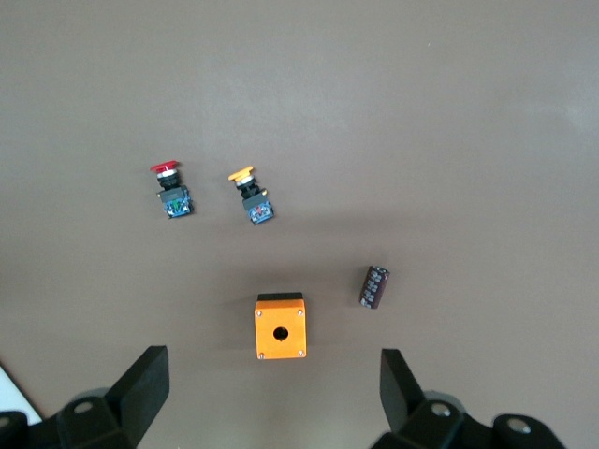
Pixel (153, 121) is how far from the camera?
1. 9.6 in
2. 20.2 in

2.

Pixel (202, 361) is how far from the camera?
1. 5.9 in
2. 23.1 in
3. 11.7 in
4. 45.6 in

2.

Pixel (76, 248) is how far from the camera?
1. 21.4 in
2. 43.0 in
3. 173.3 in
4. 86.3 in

1.

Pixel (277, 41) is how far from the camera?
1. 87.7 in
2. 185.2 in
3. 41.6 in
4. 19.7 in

4.

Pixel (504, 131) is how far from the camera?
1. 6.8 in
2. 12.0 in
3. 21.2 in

3.

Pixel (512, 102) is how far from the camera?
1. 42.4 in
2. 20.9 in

2.

